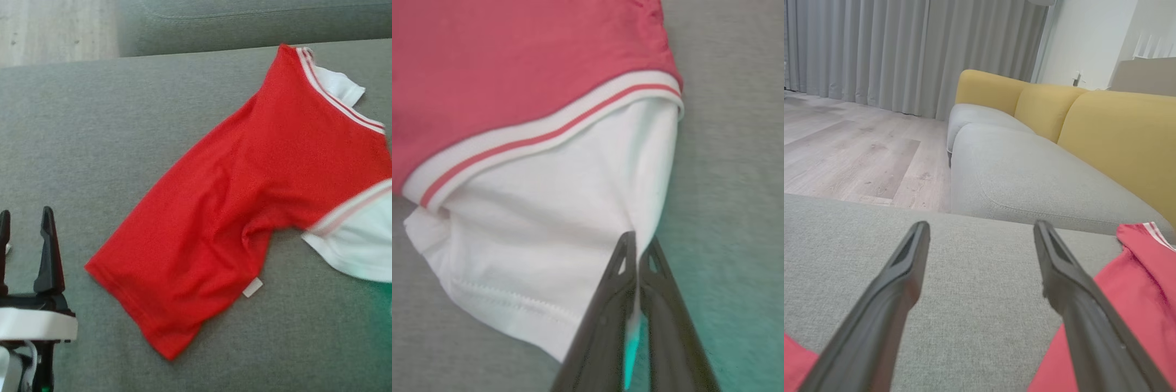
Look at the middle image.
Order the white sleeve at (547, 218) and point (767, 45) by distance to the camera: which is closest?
The white sleeve at (547, 218).
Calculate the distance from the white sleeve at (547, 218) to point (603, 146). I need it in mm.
40 mm.
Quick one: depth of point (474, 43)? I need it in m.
0.175 m.
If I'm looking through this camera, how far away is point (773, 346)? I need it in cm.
9.3 cm.
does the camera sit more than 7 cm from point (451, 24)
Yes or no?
Yes.
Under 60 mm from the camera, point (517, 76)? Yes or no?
No.
